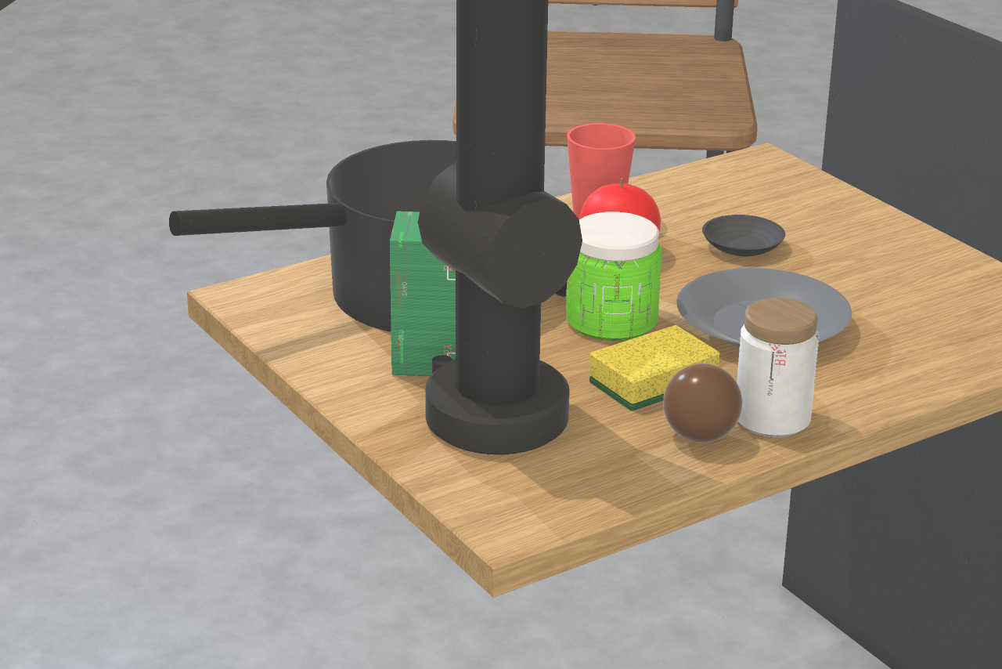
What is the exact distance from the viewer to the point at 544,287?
5.265 feet

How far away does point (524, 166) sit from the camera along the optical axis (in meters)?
1.562

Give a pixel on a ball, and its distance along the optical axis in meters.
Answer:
(702, 403), 1.635 meters

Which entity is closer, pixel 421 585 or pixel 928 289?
pixel 928 289

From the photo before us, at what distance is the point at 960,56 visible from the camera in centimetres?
210.9

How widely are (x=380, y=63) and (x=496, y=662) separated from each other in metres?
2.155

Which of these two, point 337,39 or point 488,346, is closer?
point 488,346

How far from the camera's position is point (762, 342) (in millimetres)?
1646

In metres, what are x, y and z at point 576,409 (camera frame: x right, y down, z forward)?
(0.066, 0.065, 1.723)

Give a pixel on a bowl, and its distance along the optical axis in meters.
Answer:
(743, 234), 2.034 meters

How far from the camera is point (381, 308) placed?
1837mm

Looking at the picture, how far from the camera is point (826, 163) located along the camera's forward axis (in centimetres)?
233.9

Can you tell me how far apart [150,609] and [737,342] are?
108.2 cm

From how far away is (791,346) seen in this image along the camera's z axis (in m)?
1.641

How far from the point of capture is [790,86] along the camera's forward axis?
14.010ft

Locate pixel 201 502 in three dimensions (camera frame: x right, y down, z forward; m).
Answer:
(-0.422, 0.237, 2.791)

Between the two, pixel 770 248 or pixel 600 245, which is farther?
pixel 770 248

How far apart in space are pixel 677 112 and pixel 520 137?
136.6 centimetres

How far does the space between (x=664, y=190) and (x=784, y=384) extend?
0.529 meters
